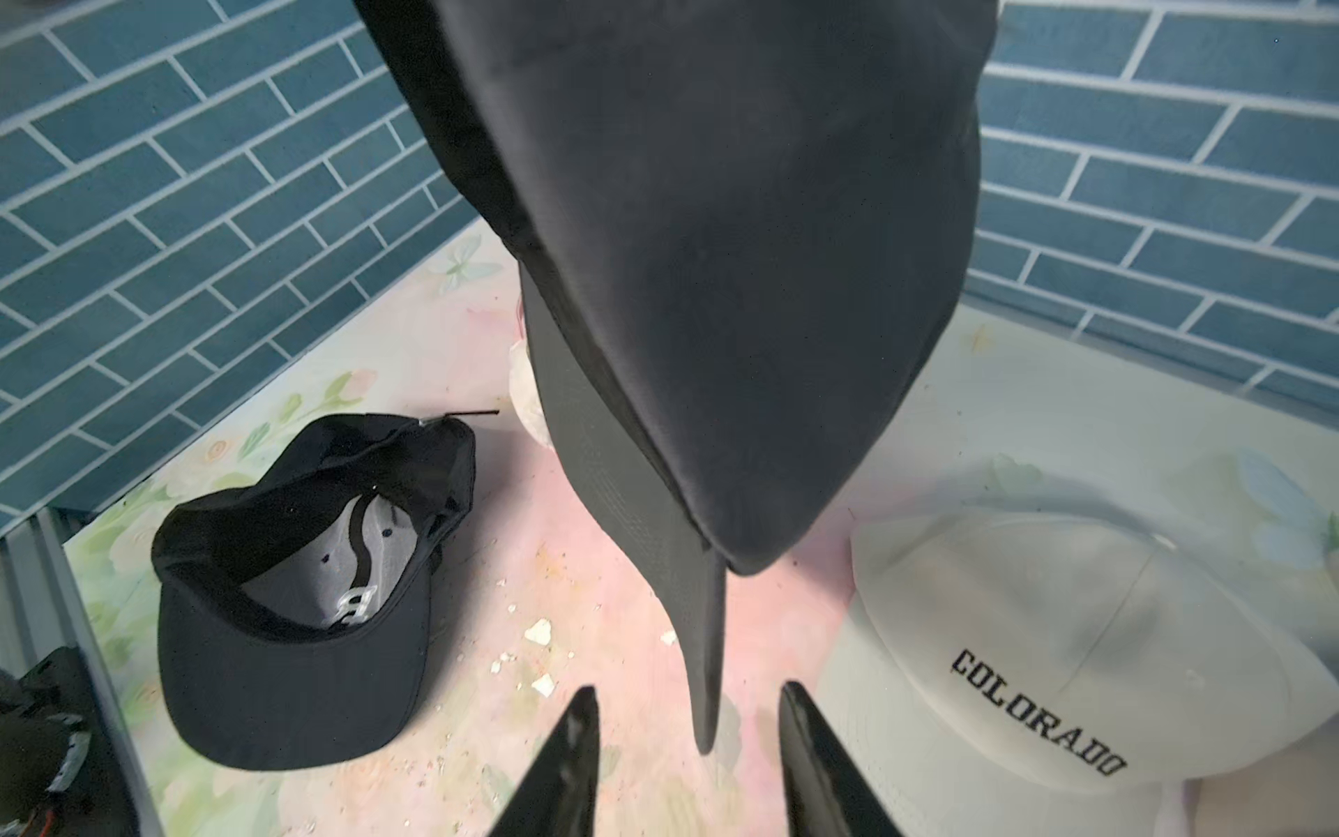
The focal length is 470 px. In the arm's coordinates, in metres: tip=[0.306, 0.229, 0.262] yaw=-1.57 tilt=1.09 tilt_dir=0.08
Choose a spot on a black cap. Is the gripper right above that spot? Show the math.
Black cap: at (289, 579)
Where the gripper would land: (735, 768)
Error right in the picture ≈ -0.365 m
Error up in the picture ≈ 0.119 m
Picture right, in the arm's axes = (cos(yaw), sin(yaw)) = (cos(-1.57), sin(-1.57)) = (0.001, -1.000)
Picture up, in the arm's axes = (-sin(yaw), cos(yaw)) = (1.000, 0.001)
Move = error right × picture right + error up × picture up = -0.365 × (0.001, -1.000) + 0.119 × (1.000, 0.001) = (0.119, 0.365) m
New position = tip + move = (0.306, 0.229) + (0.119, 0.365) = (0.425, 0.594) m
Distance to move = √(0.119² + 0.365²) = 0.384 m
Lined up (within 0.02 m)? 0.384 ≥ 0.02, so no
